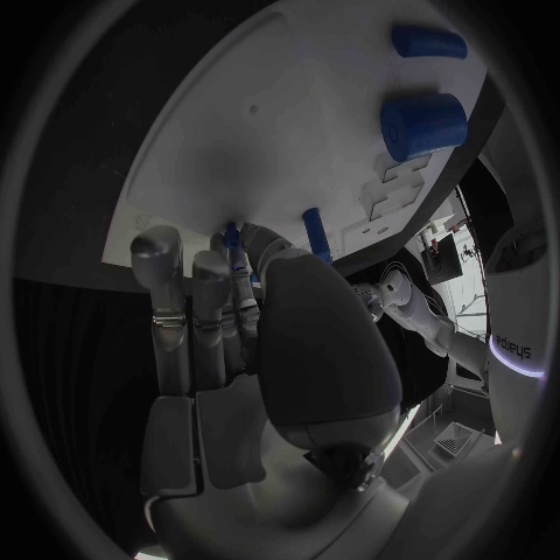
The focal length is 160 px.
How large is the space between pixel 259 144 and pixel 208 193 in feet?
0.13

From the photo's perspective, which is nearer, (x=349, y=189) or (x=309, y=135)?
(x=309, y=135)

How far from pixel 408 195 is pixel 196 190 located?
20.2 cm

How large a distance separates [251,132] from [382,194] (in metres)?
0.13

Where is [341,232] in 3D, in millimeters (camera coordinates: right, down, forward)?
(99, -57, 226)

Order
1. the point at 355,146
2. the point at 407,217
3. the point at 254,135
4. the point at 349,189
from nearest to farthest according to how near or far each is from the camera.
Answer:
1. the point at 254,135
2. the point at 355,146
3. the point at 349,189
4. the point at 407,217

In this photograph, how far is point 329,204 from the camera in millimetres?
134

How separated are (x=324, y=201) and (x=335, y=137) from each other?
4.8 centimetres

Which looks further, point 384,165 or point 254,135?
point 384,165

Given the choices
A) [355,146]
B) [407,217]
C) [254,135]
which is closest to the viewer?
[254,135]

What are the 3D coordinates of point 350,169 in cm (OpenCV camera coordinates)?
(6.3, -7.4, 11.3)

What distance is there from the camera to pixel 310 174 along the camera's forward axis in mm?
97

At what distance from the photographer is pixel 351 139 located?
8.6 centimetres

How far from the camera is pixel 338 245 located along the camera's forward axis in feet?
0.90

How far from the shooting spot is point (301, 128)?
0.217ft

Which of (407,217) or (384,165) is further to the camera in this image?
(407,217)

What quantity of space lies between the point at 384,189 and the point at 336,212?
61 mm

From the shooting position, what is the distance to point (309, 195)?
0.12 m

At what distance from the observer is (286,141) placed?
0.07m

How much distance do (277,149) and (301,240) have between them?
0.12m

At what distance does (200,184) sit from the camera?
7.7cm

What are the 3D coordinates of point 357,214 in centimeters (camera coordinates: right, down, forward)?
(10.8, -6.9, 18.7)

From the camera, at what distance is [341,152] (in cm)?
9.5
